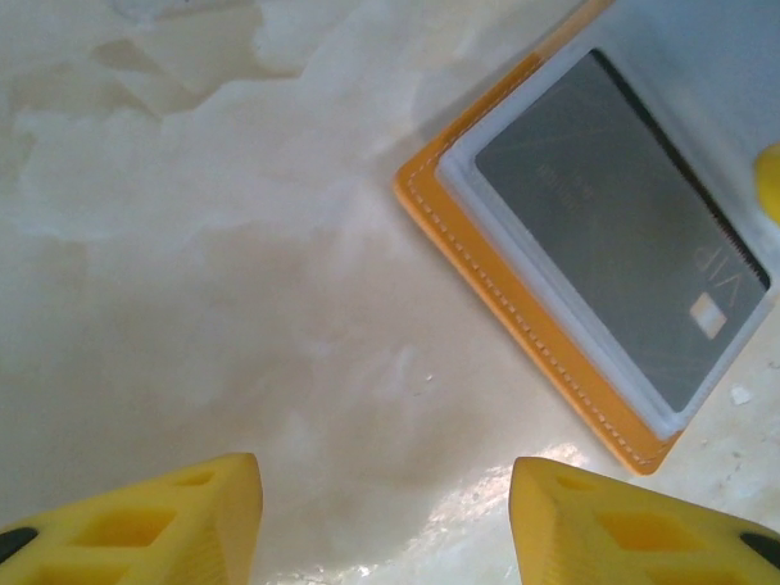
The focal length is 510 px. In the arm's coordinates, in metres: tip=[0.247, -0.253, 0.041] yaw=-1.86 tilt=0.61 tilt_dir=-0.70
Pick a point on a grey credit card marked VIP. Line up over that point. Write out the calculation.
Grey credit card marked VIP: at (585, 167)
Spot straight below the gripper: (353, 450)
Offset right in the image ≈ 0.057 m
Offset up in the image ≈ 0.071 m
Image right, in the arm's axes = (cos(yaw), sin(yaw)) = (cos(-1.86), sin(-1.86)) = (-0.285, -0.958)
Image up, in the arm's axes = (-sin(yaw), cos(yaw)) = (0.958, -0.285)
Move = offset right × image right + offset up × image up = 0.057 × (-0.285, -0.958) + 0.071 × (0.958, -0.285) = (0.052, -0.075) m
New position = tip + move = (0.247, -0.253) + (0.052, -0.075) = (0.299, -0.328) m
Distance to move = √(0.052² + (-0.075)²) = 0.091 m
Lined up to begin with (within 0.02 m)? 0.091 ≥ 0.02, so no
